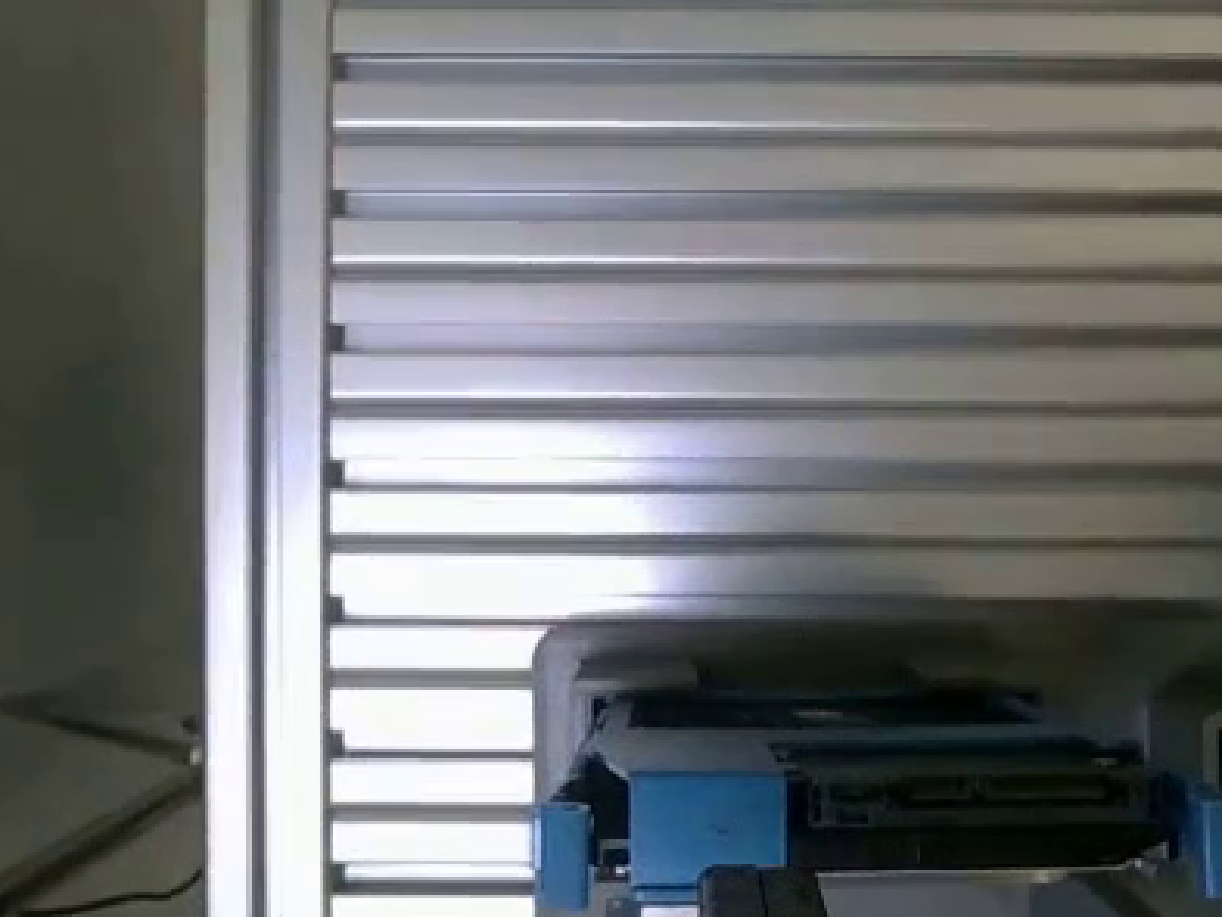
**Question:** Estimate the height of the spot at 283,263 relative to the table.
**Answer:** About 0.0 cm

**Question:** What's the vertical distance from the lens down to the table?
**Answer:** About 36.1 cm

